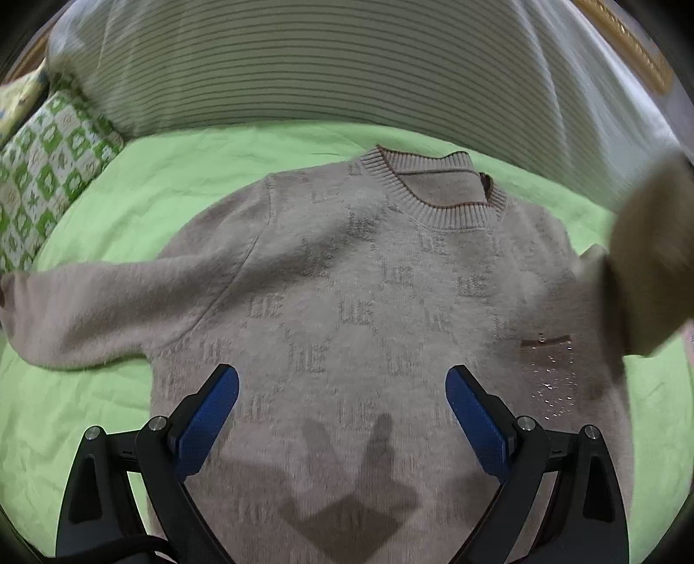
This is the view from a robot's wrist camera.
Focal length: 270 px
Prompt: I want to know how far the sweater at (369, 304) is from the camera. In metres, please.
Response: Its depth is about 0.206 metres.

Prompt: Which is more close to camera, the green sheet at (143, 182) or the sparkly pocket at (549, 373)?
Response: It's the sparkly pocket.

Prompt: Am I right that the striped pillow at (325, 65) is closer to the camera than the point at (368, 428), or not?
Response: no

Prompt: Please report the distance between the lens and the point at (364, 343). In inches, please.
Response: Its depth is about 7.6 inches.

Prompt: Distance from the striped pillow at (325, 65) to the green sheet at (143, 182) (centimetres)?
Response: Roughly 24.7 centimetres.

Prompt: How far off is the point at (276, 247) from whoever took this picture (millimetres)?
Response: Its depth is about 199 millimetres.

